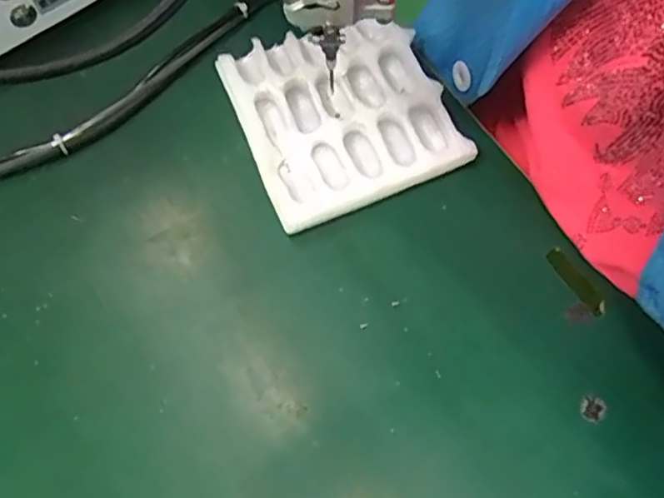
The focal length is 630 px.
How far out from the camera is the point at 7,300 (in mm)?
370

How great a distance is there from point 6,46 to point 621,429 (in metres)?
0.447

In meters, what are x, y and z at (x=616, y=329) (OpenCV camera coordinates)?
(0.166, 0.047, 0.366)

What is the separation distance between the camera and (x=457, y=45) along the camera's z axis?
1.320ft

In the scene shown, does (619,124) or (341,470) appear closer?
(619,124)

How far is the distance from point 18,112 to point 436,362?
0.333 metres

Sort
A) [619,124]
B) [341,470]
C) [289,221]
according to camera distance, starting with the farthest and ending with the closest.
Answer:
[289,221] > [341,470] > [619,124]

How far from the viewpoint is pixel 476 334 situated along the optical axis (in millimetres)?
366

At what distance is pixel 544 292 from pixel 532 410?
7.1 centimetres

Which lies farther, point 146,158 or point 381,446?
point 146,158

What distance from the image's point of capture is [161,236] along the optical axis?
0.387 metres

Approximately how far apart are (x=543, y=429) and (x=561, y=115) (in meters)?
0.176

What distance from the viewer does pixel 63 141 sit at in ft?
1.304

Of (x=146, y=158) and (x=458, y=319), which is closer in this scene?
(x=458, y=319)

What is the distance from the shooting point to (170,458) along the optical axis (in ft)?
1.114

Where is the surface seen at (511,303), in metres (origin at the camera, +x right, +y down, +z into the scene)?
(0.108, 0.033, 0.374)

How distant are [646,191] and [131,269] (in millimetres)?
292

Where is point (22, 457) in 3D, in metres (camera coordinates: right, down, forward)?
(-0.166, 0.112, 0.337)

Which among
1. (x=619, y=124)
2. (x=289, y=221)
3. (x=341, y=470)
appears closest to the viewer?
(x=619, y=124)

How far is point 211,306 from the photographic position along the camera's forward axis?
0.371 metres

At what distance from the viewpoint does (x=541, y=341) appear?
1.200ft

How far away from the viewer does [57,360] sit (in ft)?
1.175

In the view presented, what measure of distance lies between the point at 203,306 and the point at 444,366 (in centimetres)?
14.5
